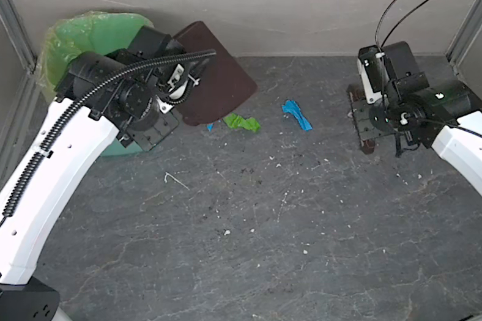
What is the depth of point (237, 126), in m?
1.07
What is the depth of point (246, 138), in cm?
106.8
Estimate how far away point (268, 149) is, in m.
1.05
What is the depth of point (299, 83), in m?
1.18
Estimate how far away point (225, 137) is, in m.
1.07
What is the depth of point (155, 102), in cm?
56.2
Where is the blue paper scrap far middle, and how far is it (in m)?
(291, 106), 1.107 m
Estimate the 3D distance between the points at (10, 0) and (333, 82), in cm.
85.2
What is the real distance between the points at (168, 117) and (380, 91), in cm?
30.4
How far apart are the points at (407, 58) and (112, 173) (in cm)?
68.1
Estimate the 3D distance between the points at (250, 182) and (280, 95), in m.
0.27
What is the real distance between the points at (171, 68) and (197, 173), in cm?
49.0
